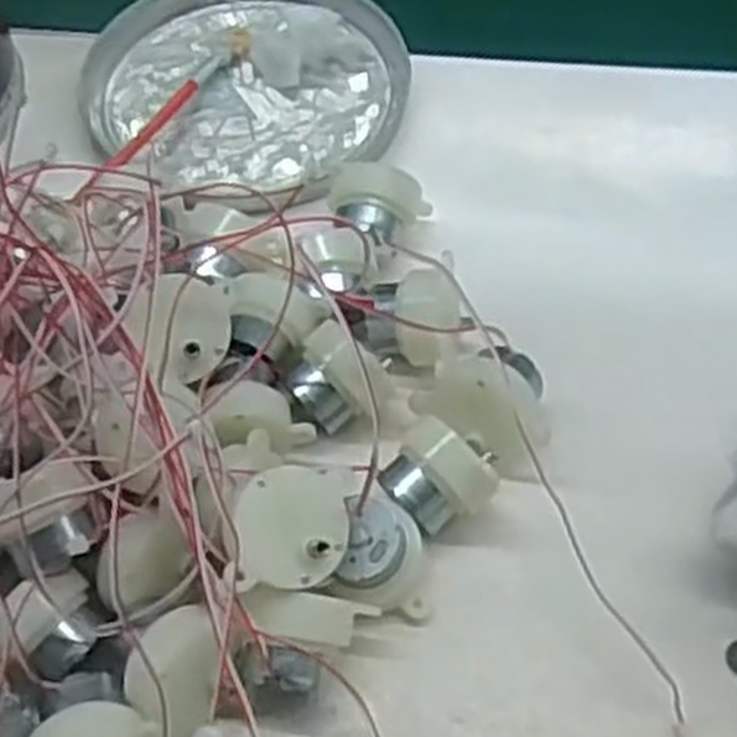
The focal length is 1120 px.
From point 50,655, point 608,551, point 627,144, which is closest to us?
point 50,655

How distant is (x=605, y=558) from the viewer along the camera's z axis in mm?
340

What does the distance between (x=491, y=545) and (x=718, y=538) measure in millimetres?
64

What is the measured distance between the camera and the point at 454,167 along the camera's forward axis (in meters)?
0.429

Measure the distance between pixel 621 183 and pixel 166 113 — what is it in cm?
18.0

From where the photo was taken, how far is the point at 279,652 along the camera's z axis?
29.5 cm

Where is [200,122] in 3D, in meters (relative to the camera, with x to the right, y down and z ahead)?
(-0.067, -0.098, 0.443)

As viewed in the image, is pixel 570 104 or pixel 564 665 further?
pixel 570 104

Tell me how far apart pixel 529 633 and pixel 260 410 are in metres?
0.102

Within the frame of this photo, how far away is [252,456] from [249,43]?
0.706 ft

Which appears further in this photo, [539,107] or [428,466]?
[539,107]

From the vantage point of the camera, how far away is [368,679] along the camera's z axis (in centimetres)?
31.6

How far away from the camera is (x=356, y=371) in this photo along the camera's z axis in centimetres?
34.6

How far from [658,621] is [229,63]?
277 millimetres

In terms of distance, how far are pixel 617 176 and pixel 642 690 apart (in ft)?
0.646

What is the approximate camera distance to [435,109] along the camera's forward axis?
1.458ft

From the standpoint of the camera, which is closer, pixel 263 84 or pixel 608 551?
pixel 608 551

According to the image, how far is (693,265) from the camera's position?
0.404 m

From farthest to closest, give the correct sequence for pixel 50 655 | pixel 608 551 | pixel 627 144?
pixel 627 144, pixel 608 551, pixel 50 655

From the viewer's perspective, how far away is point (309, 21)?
1.497 feet

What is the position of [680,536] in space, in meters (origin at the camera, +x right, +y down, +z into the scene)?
(0.095, 0.051, 0.346)

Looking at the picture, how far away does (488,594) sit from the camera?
0.330 metres

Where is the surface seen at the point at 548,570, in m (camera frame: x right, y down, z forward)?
(0.053, 0.059, 0.333)
